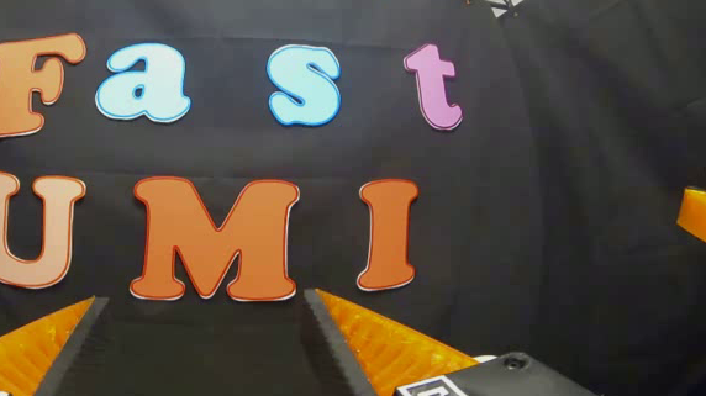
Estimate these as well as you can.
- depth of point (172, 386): 30.0 in
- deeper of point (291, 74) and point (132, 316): point (291, 74)
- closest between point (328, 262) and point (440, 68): point (328, 262)
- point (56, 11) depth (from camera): 28.9 in
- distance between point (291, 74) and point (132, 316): 29.7 in
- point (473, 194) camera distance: 41.4 in
